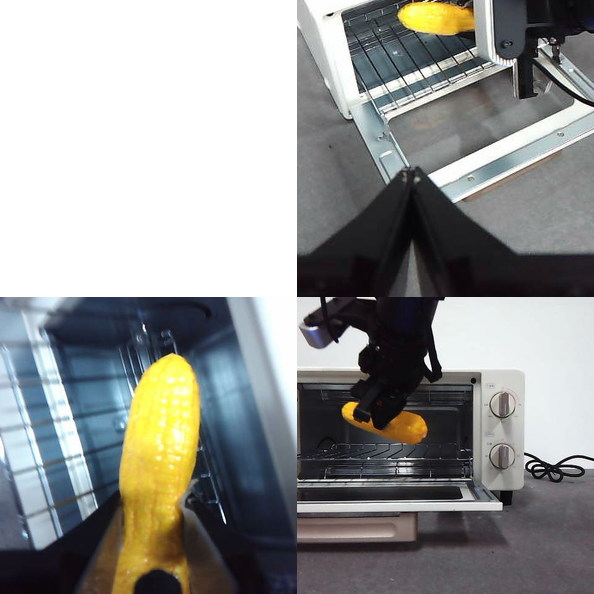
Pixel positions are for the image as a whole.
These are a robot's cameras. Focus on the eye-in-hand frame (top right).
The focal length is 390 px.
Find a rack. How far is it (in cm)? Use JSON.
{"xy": [413, 58], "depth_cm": 50.6}
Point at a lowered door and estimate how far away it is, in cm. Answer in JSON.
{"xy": [508, 127], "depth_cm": 50.3}
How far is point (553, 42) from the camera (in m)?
0.322
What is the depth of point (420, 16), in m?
0.362
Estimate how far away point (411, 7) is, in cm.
36.5
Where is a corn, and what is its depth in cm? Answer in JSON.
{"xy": [435, 19], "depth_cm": 36.2}
